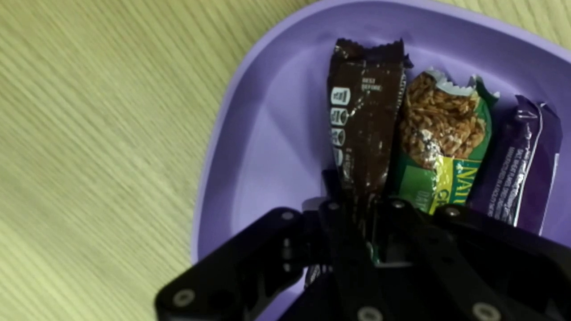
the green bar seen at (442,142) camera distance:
14 centimeters
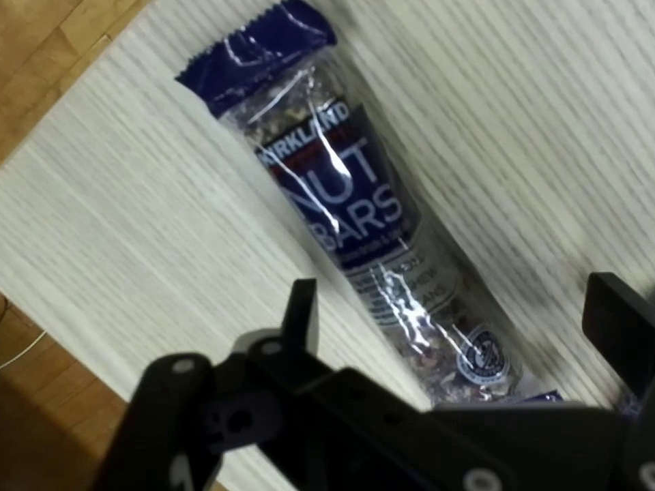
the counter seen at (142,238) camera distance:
18 centimeters
